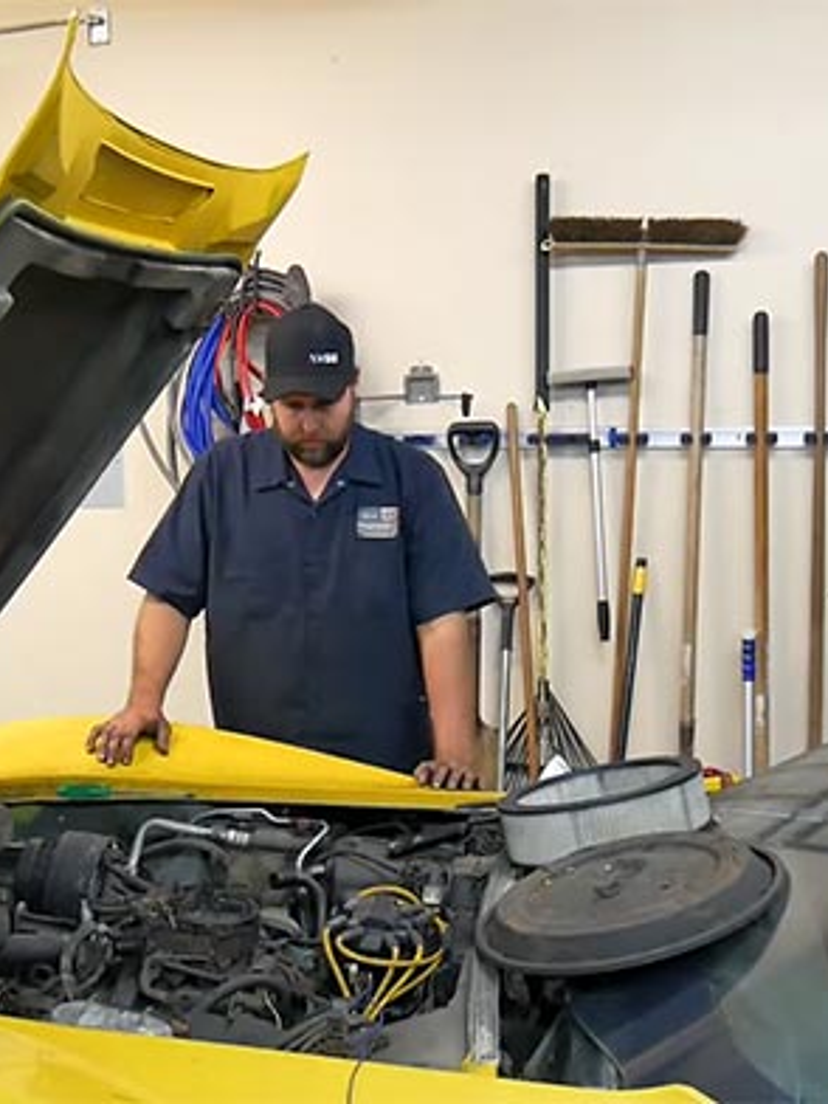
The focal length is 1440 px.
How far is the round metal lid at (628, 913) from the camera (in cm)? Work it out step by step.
Edges: (475, 938), (782, 870)
True size ≈ 30.5 cm
Size in the image = sqrt((782 - 475)^2 + (938 - 870)^2) = 314 px
Distance = focal length * true size / size in the image = 1440 * 30.5 / 314 = 139.9 cm
